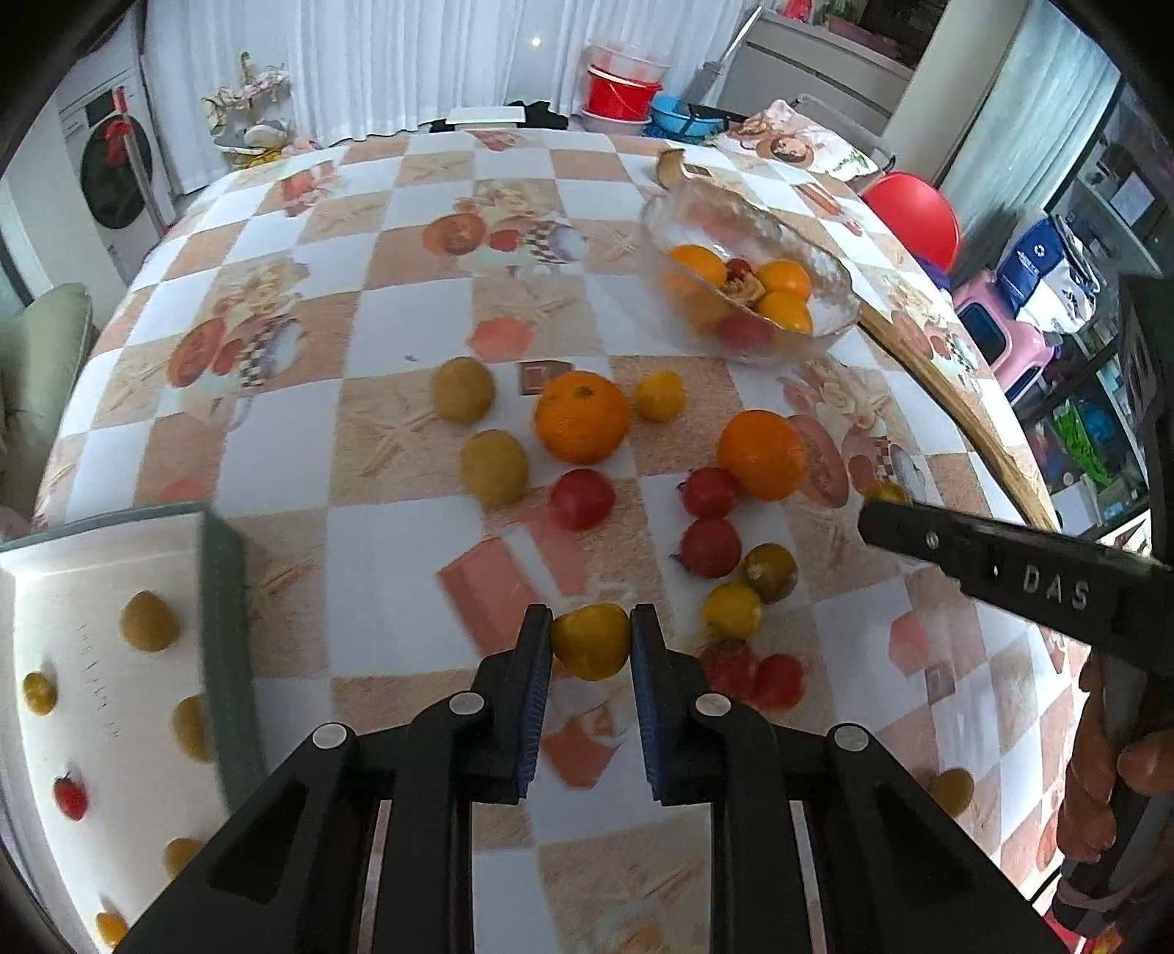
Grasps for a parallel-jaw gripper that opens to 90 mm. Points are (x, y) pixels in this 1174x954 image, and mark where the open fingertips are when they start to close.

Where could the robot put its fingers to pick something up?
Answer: [[409, 412], [522, 394]]

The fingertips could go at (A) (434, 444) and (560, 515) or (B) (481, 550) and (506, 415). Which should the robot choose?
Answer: B

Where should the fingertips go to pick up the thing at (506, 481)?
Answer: [[423, 493], [564, 458]]

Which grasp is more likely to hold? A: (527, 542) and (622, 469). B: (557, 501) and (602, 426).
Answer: A

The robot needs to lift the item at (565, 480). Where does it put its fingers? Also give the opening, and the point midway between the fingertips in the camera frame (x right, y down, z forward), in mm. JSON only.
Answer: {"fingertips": [[553, 571], [602, 451]], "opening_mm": 54, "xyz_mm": [-4, 2, 169]}

